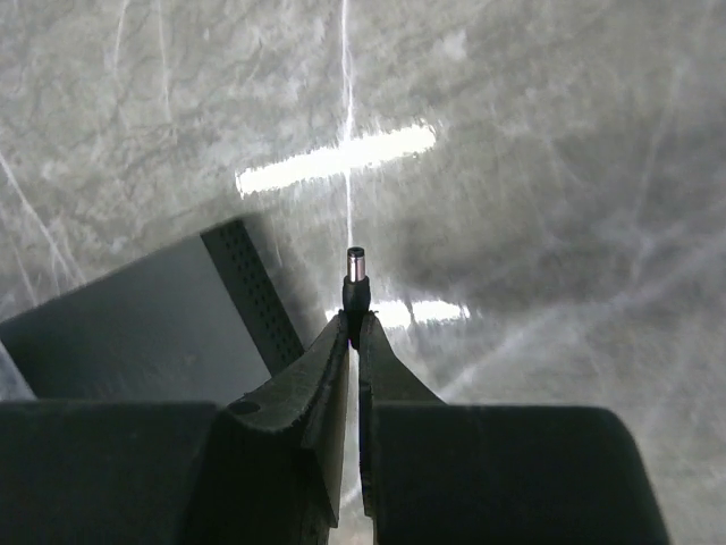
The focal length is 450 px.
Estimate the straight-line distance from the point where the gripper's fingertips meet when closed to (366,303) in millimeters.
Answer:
12

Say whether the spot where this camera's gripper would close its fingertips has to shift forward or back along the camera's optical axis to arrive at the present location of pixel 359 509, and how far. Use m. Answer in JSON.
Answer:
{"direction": "back", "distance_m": 0.083}

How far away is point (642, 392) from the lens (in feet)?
0.494

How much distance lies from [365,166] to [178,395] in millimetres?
130

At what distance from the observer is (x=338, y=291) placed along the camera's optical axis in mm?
178

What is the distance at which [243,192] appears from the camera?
0.582ft

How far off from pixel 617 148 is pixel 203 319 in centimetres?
15.5

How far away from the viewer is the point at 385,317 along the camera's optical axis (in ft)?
0.573

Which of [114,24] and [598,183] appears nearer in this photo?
[598,183]

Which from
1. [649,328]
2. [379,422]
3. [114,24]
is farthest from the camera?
[114,24]

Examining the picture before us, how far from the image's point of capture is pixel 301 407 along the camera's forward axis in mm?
74

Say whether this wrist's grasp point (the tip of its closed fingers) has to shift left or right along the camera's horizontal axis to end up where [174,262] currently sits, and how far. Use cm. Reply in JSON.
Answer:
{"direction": "left", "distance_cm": 7.0}

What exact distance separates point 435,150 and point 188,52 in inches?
3.92

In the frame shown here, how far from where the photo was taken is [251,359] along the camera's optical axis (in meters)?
0.174

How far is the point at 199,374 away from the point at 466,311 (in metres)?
0.113

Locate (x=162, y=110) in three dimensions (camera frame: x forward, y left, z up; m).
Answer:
(0.177, 0.083, 0.064)

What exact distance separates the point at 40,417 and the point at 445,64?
135 mm

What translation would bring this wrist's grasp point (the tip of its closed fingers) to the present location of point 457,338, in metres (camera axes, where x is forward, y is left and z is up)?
(0.018, -0.038, -0.007)

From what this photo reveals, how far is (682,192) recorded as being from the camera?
12.7 cm

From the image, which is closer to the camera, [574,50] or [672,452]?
[574,50]

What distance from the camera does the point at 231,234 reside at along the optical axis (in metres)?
0.175

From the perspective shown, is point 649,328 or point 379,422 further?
point 649,328

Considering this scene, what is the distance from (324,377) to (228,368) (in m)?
0.101

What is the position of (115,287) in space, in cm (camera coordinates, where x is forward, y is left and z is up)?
(18.6, 10.7, -0.7)

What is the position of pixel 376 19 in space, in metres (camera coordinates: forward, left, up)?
(0.138, -0.001, 0.078)

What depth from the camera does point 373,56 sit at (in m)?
0.143

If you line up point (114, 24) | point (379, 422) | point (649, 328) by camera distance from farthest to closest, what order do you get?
point (114, 24)
point (649, 328)
point (379, 422)
